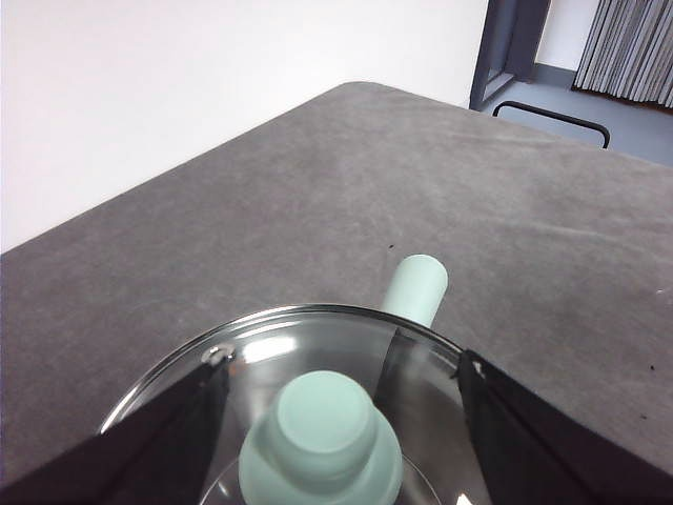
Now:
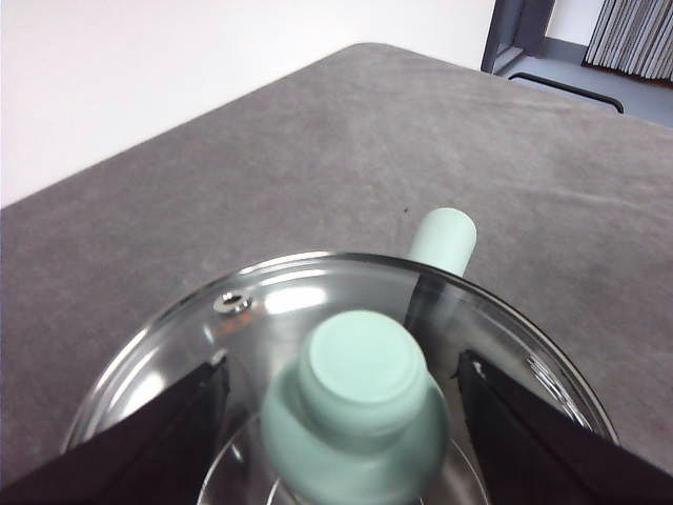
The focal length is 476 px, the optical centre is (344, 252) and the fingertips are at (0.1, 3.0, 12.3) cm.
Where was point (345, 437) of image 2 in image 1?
[306, 481]
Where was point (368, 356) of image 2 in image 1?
[326, 412]
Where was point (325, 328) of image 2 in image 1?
[291, 388]
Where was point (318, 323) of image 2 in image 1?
[287, 381]
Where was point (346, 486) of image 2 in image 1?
out of view
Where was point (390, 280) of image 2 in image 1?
[364, 329]
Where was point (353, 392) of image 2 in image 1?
[312, 445]
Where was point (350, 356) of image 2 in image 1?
[311, 413]
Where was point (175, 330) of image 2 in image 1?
[169, 377]
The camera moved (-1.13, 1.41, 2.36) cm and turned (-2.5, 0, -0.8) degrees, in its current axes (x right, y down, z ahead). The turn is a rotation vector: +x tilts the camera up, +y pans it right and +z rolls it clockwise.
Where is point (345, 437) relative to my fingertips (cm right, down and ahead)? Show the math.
Match in image 1: (306, 481)
Lens distortion: small
With the camera's turn undone = (306, 481) rotated by (2.5, 0, 0.8) degrees = (304, 455)
Shift in x = 304 - 345 = -41 px
Pixels from centre = 304 - 344 = -40 px
Depth = (focal length * move right - pixels from centre * move ahead) / shift = (476 * (-1.13) - (-40) * 2.36) / (-41) = (-537.88 - (-94.4)) / (-41) = -443.48 / (-41) = 10.8 cm
Right of the camera = (x - centre x) * depth / focal length = (345 - 344) * 10.8 / 476 = 0.0 cm
Down from the camera = (y - centre y) * depth / focal length = (437 - 252) * 10.8 / 476 = 4.2 cm
From the fingertips = (right, down, depth) - fingertips = (0.0, 4.2, 10.8) - (0.1, 3.0, 12.3) = (-0.1, 1.2, -1.5) cm
Is that point where the fingertips would close? yes
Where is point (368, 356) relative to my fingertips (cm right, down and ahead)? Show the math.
Match in image 1: (326, 412)
Lens distortion: small
With the camera's turn undone = (326, 412) rotated by (2.5, 0, 0.8) degrees = (324, 389)
Shift in x = 324 - 368 = -44 px
Pixels from centre = 324 - 344 = -20 px
Depth = (focal length * move right - pixels from centre * move ahead) / shift = (476 * (-1.13) - (-20) * 2.36) / (-44) = (-537.88 - (-47.2)) / (-44) = -490.68 / (-44) = 11.2 cm
Right of the camera = (x - centre x) * depth / focal length = (368 - 344) * 11.2 / 476 = 0.6 cm
Down from the camera = (y - centre y) * depth / focal length = (356 - 252) * 11.2 / 476 = 2.4 cm
From the fingertips = (right, down, depth) - fingertips = (0.6, 2.4, 11.2) - (0.1, 3.0, 12.3) = (0.5, -0.6, -1.1) cm
Is that point where the fingertips would close? yes
